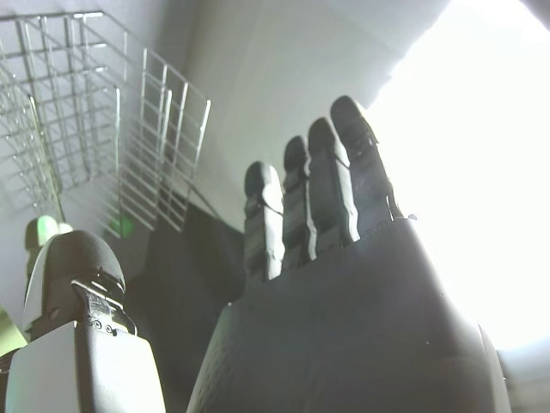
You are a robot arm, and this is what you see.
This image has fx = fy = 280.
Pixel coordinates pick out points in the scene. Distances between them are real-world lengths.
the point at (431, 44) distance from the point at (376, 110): 92 millimetres.
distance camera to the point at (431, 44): 316 millimetres.
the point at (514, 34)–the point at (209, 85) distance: 395 millimetres.
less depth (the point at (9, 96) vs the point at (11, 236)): The point at (9, 96).
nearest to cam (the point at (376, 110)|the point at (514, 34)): The point at (514, 34).
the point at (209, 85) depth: 442 millimetres.
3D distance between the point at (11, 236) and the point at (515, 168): 671 millimetres.
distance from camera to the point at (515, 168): 348 millimetres.
